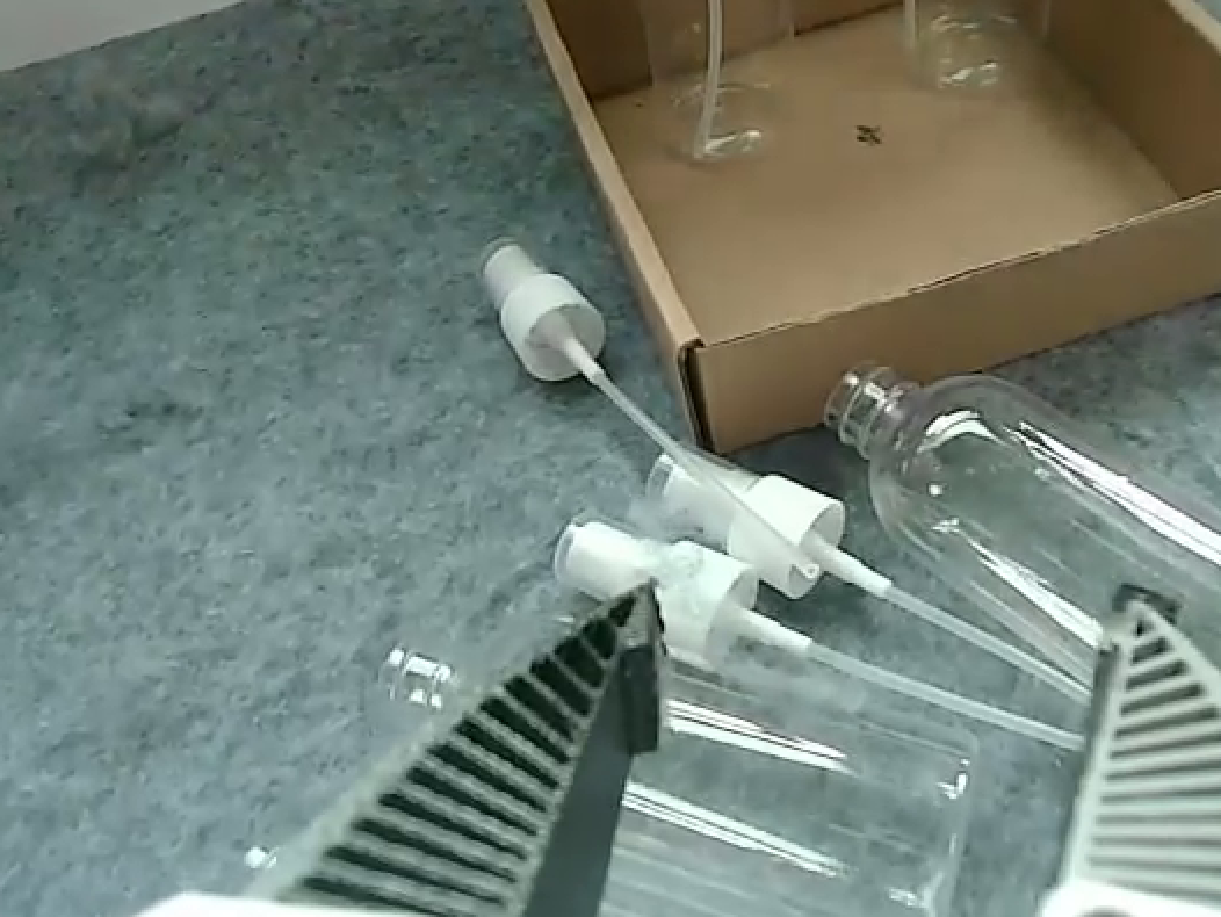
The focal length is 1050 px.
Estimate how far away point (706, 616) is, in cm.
21.0
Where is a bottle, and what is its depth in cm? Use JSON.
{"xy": [1027, 516], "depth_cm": 23.4}
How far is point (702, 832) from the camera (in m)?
0.205
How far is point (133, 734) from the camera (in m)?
0.232
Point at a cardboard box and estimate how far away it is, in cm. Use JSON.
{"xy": [1136, 179], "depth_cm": 28.5}
